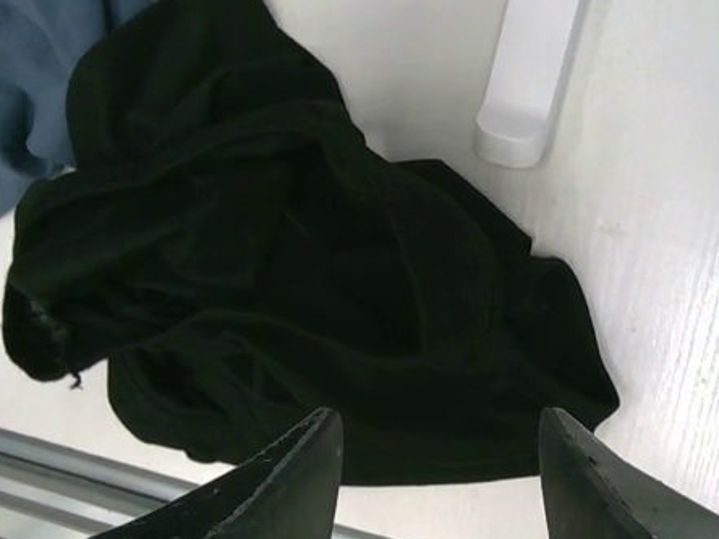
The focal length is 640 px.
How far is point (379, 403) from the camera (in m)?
0.27
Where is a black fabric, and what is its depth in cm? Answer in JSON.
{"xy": [258, 271], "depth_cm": 25.4}
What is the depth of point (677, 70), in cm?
26.8
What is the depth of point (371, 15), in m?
0.29
